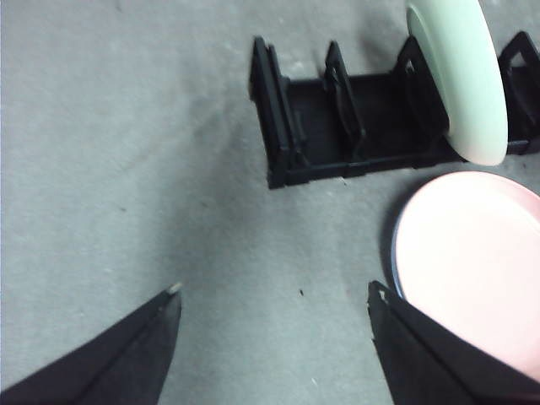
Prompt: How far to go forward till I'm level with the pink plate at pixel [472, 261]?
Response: 0.232 metres

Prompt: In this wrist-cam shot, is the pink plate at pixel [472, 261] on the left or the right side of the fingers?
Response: right

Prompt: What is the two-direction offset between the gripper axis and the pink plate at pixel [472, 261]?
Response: right by 0.193 metres and down by 0.118 metres

